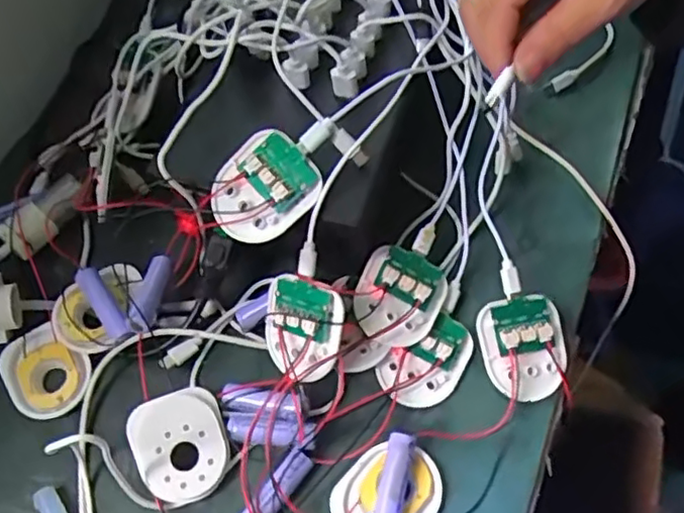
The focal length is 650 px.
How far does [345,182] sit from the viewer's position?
1.126 feet

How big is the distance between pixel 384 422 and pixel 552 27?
219 millimetres

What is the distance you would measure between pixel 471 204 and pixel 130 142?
0.240 metres

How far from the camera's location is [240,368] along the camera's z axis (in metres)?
0.388

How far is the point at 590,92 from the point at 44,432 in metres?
0.418

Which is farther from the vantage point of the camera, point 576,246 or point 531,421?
point 576,246

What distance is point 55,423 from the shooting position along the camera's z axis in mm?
377

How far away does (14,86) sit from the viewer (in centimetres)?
89.5

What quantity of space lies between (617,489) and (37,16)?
78.7 cm

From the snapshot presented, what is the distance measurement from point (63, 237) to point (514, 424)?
308mm

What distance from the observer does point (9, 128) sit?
1.020m

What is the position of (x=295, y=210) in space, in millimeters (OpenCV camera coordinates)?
(-24, -24, 341)

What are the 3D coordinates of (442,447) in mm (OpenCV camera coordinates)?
(56, 106, 360)

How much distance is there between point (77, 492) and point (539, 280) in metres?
0.295

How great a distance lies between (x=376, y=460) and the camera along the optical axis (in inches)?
14.08

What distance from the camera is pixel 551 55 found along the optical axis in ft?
0.955

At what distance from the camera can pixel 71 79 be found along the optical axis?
19.22 inches

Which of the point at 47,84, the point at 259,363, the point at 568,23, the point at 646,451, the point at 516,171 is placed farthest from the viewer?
the point at 47,84

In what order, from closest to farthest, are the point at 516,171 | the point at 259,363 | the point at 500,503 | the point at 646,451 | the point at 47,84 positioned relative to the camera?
the point at 500,503 → the point at 259,363 → the point at 516,171 → the point at 646,451 → the point at 47,84

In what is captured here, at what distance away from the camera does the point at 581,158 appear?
44.0 centimetres

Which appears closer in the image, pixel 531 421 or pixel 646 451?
pixel 531 421

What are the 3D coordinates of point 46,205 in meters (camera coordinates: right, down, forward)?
(-0.192, -0.033, 0.422)

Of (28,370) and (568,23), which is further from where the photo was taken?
(28,370)
